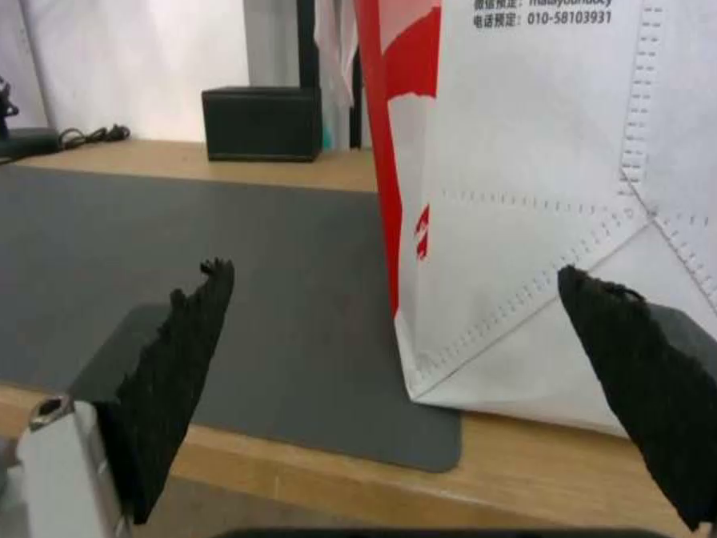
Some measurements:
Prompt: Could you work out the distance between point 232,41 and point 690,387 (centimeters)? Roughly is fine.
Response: Straight line: 91 centimeters.

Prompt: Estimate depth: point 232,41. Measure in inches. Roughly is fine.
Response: I'd estimate 33 inches.

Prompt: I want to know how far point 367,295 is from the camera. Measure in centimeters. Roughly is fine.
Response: Estimated at 35 centimeters.

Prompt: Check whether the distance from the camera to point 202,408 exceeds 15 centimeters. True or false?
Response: True

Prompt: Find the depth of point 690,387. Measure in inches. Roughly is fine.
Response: Point 690,387 sits about 3 inches away.

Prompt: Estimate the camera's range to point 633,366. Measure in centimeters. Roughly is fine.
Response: 9 centimeters from the camera.

